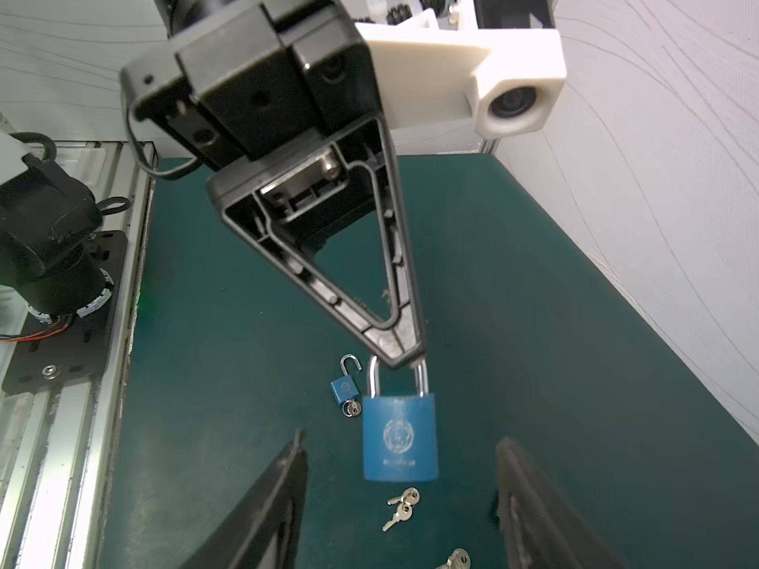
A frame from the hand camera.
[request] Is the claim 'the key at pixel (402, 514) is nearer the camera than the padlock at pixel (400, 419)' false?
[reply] yes
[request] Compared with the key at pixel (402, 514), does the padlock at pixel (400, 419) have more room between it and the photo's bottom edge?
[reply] yes
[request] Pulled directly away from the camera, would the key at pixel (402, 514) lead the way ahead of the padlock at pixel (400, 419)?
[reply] yes
